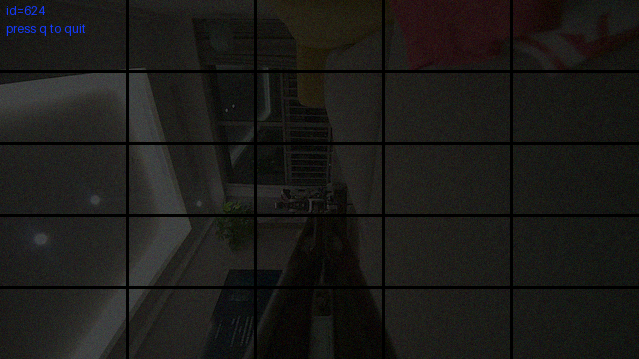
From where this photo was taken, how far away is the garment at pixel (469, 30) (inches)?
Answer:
5.4 inches
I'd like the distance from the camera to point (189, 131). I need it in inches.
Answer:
146.3 inches
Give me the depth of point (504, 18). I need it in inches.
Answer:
4.2 inches
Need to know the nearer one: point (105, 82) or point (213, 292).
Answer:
point (105, 82)
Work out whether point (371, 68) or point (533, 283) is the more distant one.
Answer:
point (371, 68)
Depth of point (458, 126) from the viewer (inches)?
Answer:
7.6 inches
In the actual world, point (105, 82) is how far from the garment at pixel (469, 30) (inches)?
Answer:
125.0 inches
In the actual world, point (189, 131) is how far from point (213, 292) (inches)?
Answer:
94.2 inches
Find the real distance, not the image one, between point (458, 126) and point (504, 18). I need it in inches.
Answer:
3.7 inches
